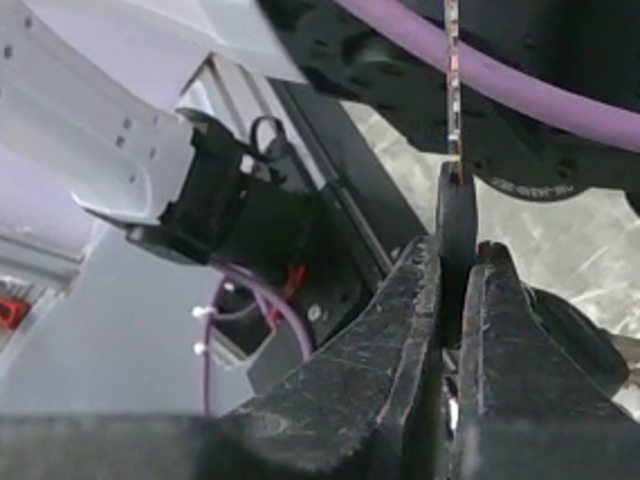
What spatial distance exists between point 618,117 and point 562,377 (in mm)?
105

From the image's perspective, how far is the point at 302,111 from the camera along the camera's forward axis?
725mm

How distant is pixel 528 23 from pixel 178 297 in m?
0.613

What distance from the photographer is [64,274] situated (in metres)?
0.939

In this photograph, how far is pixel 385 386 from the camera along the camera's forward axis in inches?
3.42

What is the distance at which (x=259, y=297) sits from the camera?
651 millimetres

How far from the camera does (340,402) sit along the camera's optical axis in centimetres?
8.3

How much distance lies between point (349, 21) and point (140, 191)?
35.3cm

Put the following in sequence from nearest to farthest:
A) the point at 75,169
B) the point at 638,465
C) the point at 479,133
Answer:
the point at 638,465
the point at 479,133
the point at 75,169

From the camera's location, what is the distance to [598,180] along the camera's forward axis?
23.9cm

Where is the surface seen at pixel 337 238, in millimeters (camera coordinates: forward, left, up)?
(615, -14, 1)

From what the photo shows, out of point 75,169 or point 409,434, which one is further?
point 75,169

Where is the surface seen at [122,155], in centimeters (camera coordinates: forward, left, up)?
(50.8, 10.5, 4.7)

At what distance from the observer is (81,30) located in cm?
84.1

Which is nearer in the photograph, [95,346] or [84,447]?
[84,447]

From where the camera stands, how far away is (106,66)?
86.9cm

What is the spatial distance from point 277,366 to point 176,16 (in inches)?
16.61

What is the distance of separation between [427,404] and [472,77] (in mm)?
109

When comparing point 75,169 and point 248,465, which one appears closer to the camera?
point 248,465

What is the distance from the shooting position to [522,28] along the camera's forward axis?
0.182 m

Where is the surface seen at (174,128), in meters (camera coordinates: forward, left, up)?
(0.546, 0.085, 0.067)

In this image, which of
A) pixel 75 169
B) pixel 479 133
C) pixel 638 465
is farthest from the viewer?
pixel 75 169

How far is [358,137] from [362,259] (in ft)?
0.338
